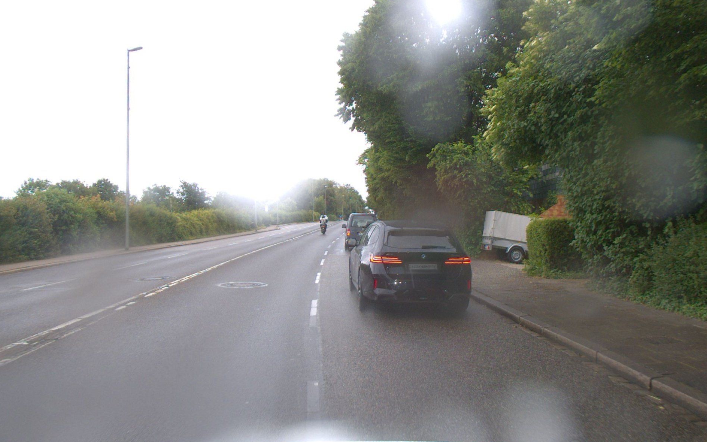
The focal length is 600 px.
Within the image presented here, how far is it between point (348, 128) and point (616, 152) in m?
25.0

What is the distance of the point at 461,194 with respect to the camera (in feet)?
74.7

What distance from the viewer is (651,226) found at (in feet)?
35.6

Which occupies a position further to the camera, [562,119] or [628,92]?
[562,119]

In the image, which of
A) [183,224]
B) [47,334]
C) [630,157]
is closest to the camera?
[47,334]

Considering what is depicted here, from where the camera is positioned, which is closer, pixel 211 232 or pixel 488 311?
pixel 488 311

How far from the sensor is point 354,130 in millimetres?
34345

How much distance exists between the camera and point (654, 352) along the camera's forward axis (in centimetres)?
657

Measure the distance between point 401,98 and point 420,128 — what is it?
5.28ft

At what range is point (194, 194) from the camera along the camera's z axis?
211 ft

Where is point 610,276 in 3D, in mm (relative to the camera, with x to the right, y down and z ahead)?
(4883, 1012, 11440)

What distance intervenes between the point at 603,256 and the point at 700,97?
3815 millimetres

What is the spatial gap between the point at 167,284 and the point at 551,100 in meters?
9.24

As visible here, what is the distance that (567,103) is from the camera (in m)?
11.1

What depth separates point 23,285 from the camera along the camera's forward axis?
15466mm

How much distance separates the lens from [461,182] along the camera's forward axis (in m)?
22.1

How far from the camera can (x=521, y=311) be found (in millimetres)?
9122

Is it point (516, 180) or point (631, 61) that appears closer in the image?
point (631, 61)

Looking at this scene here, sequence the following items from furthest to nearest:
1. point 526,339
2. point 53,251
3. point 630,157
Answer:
point 53,251 → point 630,157 → point 526,339

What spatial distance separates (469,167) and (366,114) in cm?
901

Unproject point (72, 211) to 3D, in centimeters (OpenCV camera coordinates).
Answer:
(-1283, -40, 2774)

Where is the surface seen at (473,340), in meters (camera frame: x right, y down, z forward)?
(1.64, 1.55, 8.26)

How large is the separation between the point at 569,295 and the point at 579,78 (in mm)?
3658
